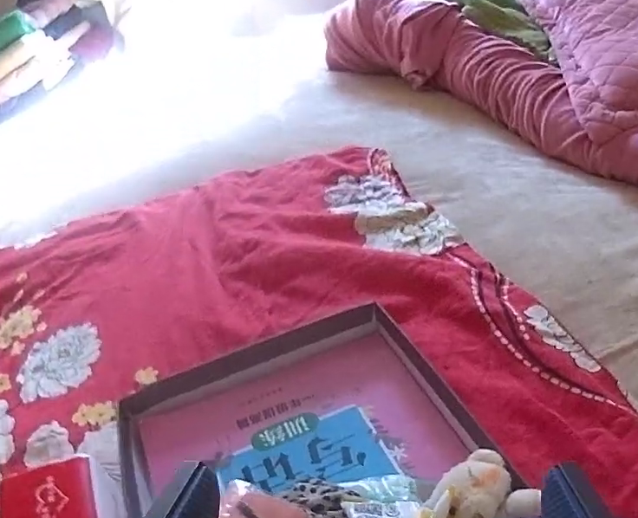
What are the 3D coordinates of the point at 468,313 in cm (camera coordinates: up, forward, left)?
(-4.4, 42.6, -12.2)

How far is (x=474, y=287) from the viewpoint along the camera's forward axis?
0.448 meters

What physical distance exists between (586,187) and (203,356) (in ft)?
1.603

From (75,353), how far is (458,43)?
2.612 ft

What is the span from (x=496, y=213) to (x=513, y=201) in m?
0.037

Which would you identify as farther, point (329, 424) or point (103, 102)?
point (103, 102)

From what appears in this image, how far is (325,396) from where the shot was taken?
15.38 inches

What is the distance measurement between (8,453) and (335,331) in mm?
312

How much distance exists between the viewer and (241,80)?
1.273 metres

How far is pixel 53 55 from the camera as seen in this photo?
174.2 cm

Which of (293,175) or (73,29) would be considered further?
(73,29)

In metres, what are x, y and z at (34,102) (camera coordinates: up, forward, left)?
(0.580, 1.668, 1.022)

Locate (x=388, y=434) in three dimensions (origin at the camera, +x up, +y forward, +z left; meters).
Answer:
(-0.120, 0.353, -0.047)

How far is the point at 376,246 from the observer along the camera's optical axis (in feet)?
1.813

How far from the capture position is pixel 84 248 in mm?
661

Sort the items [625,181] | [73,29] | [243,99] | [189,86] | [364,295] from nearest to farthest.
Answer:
[364,295], [625,181], [243,99], [189,86], [73,29]

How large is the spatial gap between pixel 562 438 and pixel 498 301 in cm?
13.9

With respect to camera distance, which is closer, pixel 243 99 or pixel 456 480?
pixel 456 480

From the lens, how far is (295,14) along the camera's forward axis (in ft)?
9.121

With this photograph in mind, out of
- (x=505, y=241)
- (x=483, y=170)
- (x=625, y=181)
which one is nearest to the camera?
(x=505, y=241)

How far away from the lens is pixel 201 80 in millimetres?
1350

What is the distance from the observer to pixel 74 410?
0.427 metres

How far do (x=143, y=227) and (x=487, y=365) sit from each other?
1.574 ft
